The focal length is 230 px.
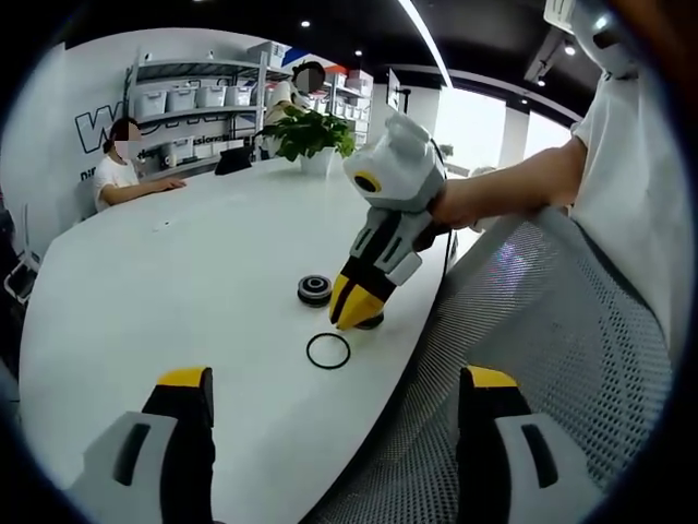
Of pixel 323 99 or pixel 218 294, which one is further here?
pixel 323 99

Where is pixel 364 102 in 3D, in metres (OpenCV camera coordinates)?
(0.394, -3.384, 3.878)

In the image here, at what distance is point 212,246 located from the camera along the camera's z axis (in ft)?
1.24

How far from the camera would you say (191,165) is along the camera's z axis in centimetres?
173.0

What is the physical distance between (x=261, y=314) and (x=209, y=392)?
0.17m

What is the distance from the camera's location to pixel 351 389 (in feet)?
0.61

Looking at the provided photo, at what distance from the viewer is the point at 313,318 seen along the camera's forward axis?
0.849 ft

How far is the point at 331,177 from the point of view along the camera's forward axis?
917 mm

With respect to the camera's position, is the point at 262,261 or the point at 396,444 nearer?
the point at 396,444

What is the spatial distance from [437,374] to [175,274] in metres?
0.39

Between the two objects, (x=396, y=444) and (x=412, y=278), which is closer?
(x=396, y=444)

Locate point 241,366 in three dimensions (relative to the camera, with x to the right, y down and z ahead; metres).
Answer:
(-0.101, 0.096, 0.193)

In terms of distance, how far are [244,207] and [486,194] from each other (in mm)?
548

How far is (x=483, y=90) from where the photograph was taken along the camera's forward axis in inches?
129.35

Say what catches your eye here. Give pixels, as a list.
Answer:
- window (480, 126)
- ceiling strip light (426, 36)

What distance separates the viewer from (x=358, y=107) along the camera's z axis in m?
3.80

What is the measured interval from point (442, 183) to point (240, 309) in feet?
0.86

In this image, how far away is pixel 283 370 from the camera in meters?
0.20
